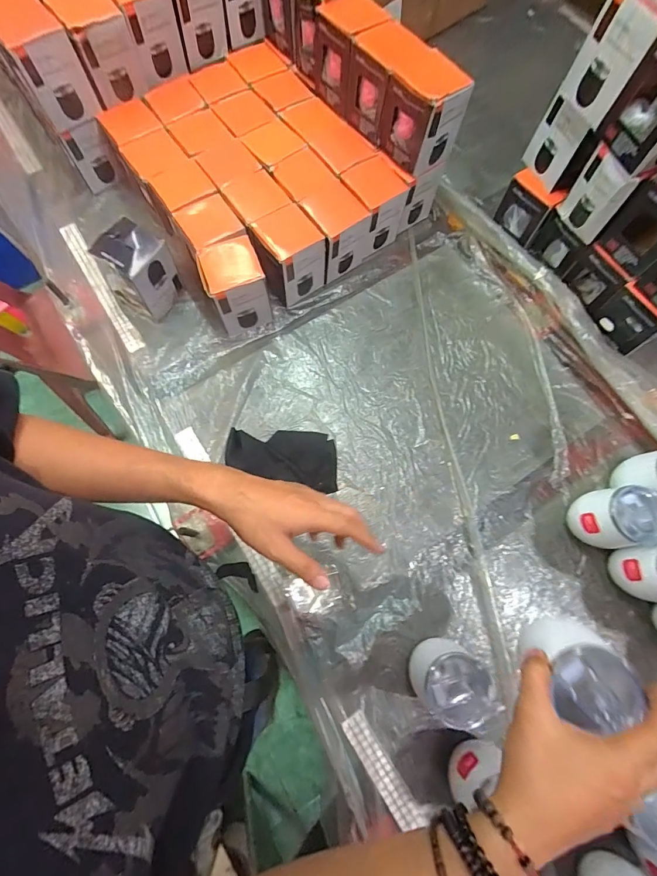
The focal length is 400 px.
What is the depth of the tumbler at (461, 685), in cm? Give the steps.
Opposite edges: (416, 645), (485, 724)
Physical size ≈ 13.6 cm
Apparent size = √((485 − 416)² + (724 − 645)²) = 105 px
Distance from the camera = focal length × physical size / apparent size = 400 × 13.6 / 105 = 51.8 cm
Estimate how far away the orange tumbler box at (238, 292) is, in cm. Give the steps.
Opposite edges: (218, 243), (253, 330)
Physical size ≈ 16.3 cm
Apparent size = √((253 − 218)² + (330 − 243)²) = 94 px
Distance from the camera = focal length × physical size / apparent size = 400 × 16.3 / 94 = 69.4 cm
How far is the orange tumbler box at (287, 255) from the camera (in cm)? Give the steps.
Opposite edges: (272, 212), (313, 294)
Physical size ≈ 16.3 cm
Apparent size = √((313 − 272)² + (294 − 212)²) = 92 px
Distance from the camera = focal length × physical size / apparent size = 400 × 16.3 / 92 = 70.9 cm
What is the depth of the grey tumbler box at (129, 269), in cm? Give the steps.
Opposite edges: (108, 227), (172, 308)
Physical size ≈ 17.8 cm
Apparent size = √((172 − 108)² + (308 − 227)²) = 103 px
Distance from the camera = focal length × physical size / apparent size = 400 × 17.8 / 103 = 69.1 cm
